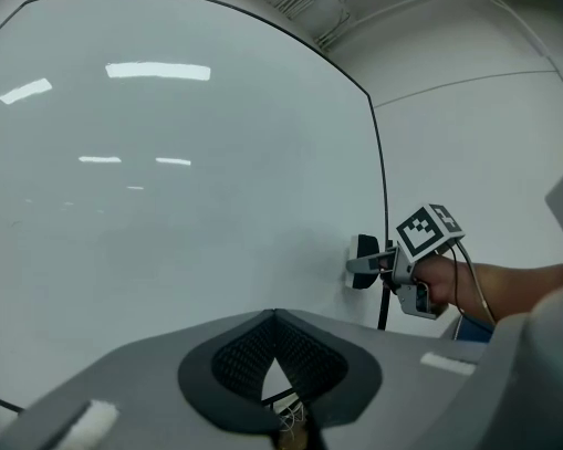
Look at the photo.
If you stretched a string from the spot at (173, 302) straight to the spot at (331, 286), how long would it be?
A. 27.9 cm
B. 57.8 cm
A. 27.9 cm
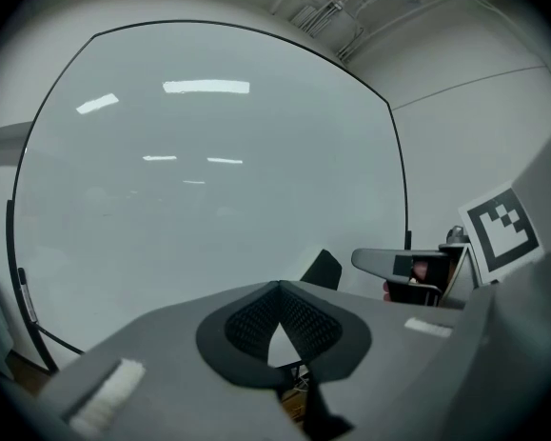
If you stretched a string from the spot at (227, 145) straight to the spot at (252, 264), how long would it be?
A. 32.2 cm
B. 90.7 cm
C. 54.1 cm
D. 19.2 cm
D. 19.2 cm
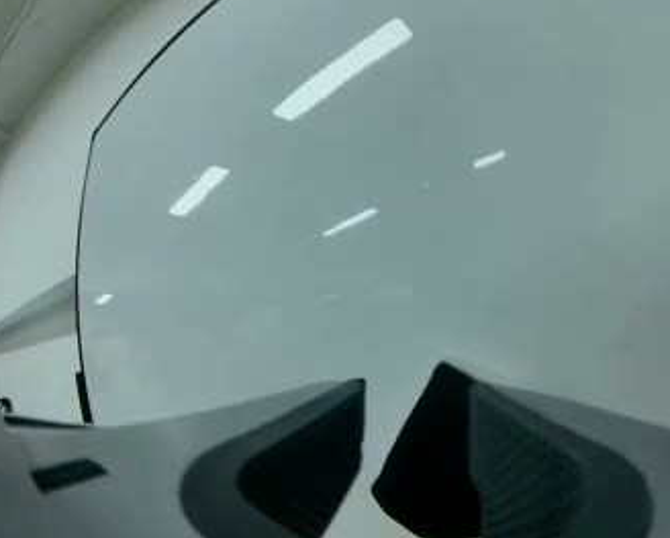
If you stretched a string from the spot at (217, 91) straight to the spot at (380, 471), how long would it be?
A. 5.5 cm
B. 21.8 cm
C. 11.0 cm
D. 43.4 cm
D. 43.4 cm
